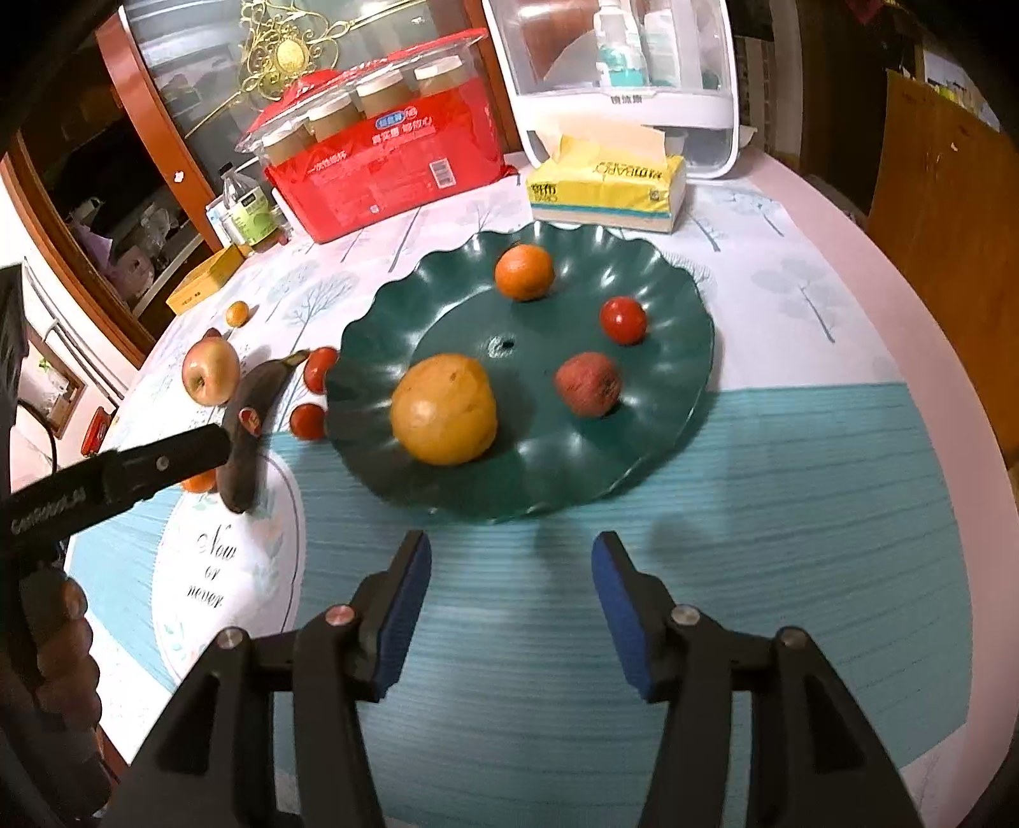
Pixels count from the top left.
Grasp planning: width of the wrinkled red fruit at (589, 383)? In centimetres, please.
Approx. 3.1 centimetres.
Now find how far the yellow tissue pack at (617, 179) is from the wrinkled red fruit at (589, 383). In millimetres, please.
Approx. 213 millimetres.
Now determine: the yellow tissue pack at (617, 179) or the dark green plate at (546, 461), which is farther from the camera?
The yellow tissue pack.
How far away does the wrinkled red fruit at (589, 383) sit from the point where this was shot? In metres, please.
Approx. 0.181 metres.
